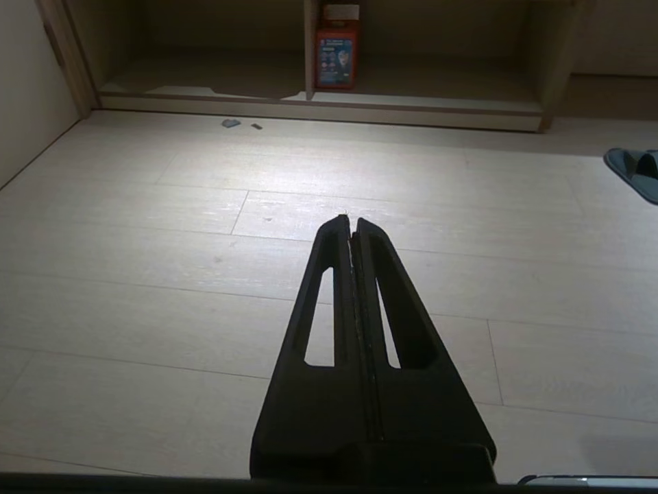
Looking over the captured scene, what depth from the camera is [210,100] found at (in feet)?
5.181

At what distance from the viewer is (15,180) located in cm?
132.2

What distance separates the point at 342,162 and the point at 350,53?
41.9cm

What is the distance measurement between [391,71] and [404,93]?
7.66 inches

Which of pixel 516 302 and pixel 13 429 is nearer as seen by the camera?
pixel 13 429

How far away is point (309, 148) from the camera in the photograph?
57.52 inches

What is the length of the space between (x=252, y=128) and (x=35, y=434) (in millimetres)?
1123

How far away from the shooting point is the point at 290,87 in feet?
5.353

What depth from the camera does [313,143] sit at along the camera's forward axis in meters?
1.484

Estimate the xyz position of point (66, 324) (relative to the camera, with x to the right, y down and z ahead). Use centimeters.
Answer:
(-56.2, 16.5, 93.0)

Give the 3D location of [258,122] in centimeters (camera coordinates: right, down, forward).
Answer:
(-25.4, -44.7, 159.4)

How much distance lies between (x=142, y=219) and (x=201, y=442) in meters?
0.662

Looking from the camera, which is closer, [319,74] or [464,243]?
[464,243]

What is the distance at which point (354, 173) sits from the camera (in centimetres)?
135.5

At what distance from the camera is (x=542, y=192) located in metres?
1.302

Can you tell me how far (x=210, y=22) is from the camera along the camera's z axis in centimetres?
187.5

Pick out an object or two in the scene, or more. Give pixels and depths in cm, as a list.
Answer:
- slippers (653, 175): 133.5 cm

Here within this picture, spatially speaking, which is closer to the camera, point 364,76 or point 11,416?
point 11,416
